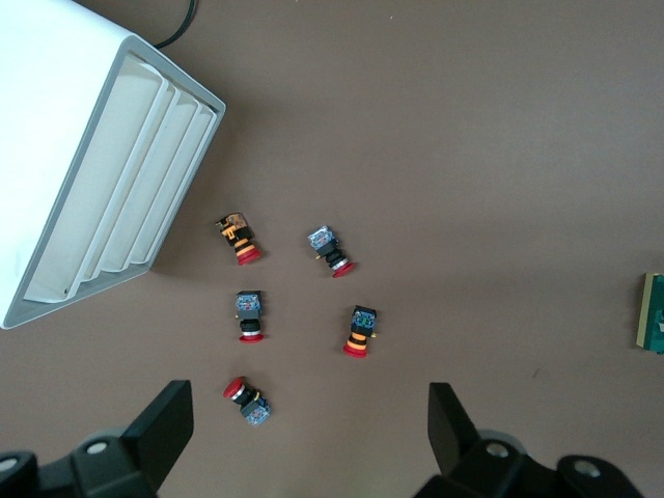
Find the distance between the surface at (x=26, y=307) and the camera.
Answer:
38.2 centimetres.
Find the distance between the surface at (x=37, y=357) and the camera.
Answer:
66.0 centimetres.
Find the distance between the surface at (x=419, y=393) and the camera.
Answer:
66.8 centimetres.
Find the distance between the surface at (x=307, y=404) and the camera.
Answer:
67.1 centimetres.
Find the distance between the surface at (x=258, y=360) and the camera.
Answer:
66.0 centimetres.
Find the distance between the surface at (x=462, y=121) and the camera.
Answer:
60.4 centimetres.
